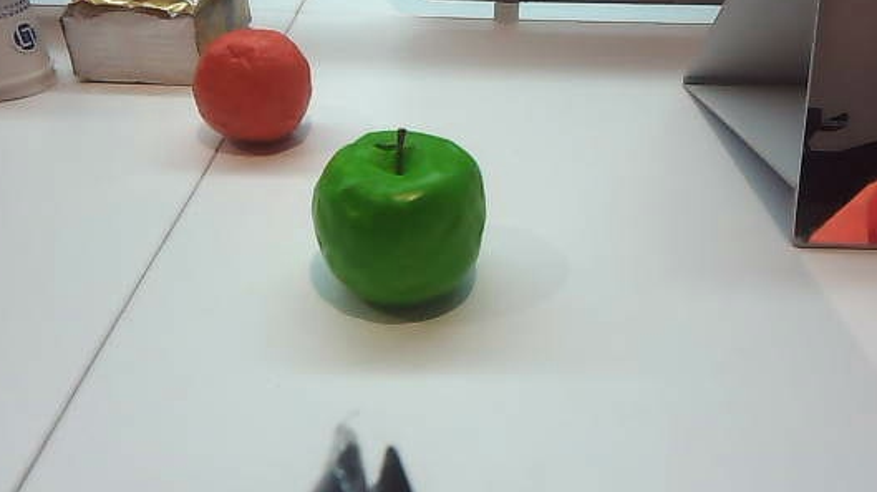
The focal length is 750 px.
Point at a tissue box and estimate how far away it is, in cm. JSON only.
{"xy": [148, 38], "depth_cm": 54.9}
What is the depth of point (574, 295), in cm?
36.1
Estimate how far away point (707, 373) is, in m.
0.32
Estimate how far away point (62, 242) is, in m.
0.39
